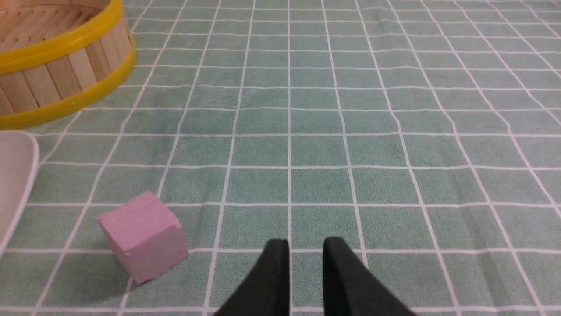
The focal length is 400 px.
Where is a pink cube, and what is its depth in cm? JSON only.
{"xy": [141, 226], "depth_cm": 19.7}
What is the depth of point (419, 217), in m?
0.250
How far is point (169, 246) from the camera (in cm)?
20.5
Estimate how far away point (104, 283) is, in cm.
21.7
